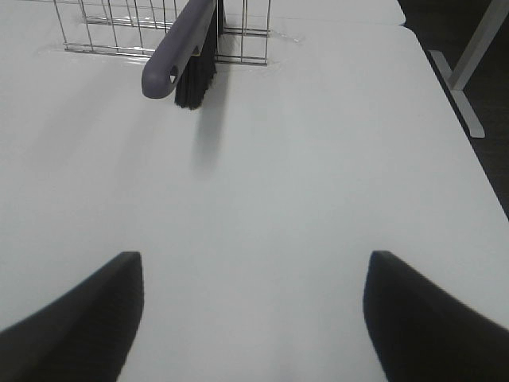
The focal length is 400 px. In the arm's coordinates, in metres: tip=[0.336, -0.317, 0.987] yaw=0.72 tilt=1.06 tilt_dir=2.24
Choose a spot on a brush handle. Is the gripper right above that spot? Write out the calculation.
Brush handle: at (183, 41)
Spot straight below the gripper: below the picture
Error right in the picture ≈ -0.054 m
Error up in the picture ≈ 0.303 m
Picture right, in the arm's axes = (cos(yaw), sin(yaw)) = (cos(0.72), sin(0.72)) = (0.752, 0.659)
Picture up, in the arm's axes = (-sin(yaw), cos(yaw)) = (-0.659, 0.752)
Move = error right × picture right + error up × picture up = -0.054 × (0.752, 0.659) + 0.303 × (-0.659, 0.752) = (-0.240, 0.192) m
Goal = tip + move = (0.336, -0.317) + (-0.240, 0.192) = (0.096, -0.125) m
Length of the move = √((-0.240)² + 0.192²) = 0.307 m
Lined up (within 0.02 m)? 0.307 ≥ 0.02, so no
